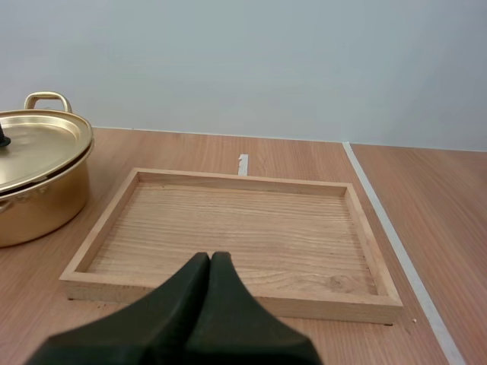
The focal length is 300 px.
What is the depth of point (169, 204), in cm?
32.4
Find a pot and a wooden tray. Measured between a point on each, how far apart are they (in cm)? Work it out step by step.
Pot: at (46, 144), depth ≈ 29.0 cm
Wooden tray: at (298, 239), depth ≈ 29.2 cm
Offset in the image plane ≈ 26.6 cm
Depth offset = 29.2 - 29.0 = 0.2 cm
Straight-line distance = √(offset in the image plane² + depth offset²) = √(26.6² + 0.2²) = 26.6 cm
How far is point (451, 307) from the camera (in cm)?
24.6
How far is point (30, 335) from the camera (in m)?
0.211
